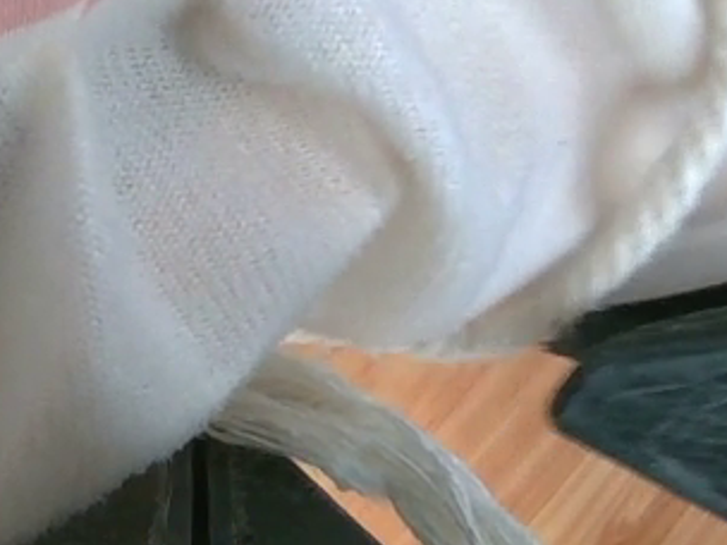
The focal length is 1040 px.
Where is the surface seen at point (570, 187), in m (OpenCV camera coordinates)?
(0.019, -0.008, 0.102)

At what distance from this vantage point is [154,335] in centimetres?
7.7

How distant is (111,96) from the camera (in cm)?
7.2

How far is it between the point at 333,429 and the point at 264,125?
0.121 feet

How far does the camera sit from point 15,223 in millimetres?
69

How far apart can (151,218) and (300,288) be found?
1.4 cm

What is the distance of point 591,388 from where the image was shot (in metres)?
0.129

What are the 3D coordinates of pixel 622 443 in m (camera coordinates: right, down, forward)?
(0.031, 0.021, 0.133)

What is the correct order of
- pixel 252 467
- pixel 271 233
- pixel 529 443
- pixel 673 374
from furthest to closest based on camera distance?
pixel 529 443
pixel 673 374
pixel 252 467
pixel 271 233

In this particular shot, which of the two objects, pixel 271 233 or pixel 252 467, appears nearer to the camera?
pixel 271 233

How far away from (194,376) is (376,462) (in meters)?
0.030

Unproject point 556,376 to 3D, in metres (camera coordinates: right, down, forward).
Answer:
(0.053, 0.029, 0.302)

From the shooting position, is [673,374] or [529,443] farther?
[529,443]

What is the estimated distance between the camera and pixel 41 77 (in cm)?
6.7

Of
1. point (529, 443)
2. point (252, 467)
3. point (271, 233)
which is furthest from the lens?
point (529, 443)

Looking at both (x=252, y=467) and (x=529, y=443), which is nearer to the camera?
(x=252, y=467)

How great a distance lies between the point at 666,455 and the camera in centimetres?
13.3

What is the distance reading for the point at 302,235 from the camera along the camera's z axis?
0.082 m

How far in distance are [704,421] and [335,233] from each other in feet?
0.219

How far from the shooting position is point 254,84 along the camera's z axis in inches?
3.10

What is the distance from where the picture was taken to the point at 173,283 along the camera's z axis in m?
0.077
